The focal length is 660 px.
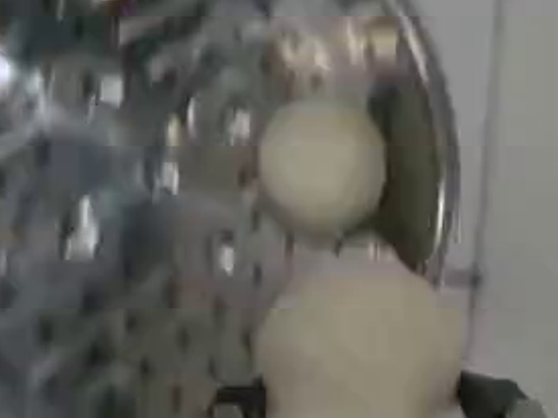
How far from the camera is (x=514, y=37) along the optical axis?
659 mm

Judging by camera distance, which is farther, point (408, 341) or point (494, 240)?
point (494, 240)

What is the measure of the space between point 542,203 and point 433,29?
0.662 feet

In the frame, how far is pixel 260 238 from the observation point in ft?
1.231

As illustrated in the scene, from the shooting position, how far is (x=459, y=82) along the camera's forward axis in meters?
0.639

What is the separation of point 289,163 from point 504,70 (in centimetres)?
38.0

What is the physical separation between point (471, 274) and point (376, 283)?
0.421 meters

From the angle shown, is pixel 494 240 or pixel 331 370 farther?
pixel 494 240

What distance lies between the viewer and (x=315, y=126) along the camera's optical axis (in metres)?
0.362

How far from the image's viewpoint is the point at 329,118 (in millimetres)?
363

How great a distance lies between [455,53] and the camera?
25.37 inches

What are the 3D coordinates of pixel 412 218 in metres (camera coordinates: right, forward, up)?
(0.073, 0.352, -0.005)

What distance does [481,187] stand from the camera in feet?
2.052

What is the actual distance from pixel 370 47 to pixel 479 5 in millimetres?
347

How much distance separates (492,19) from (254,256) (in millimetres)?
437

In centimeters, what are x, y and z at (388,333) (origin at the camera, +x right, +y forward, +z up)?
(3.3, 19.4, -3.7)

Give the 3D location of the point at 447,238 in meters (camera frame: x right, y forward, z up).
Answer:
(0.088, 0.339, -0.015)

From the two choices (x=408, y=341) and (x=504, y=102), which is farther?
(x=504, y=102)

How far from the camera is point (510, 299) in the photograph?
23.89 inches

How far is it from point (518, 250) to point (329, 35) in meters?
0.338

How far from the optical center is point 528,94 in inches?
25.53
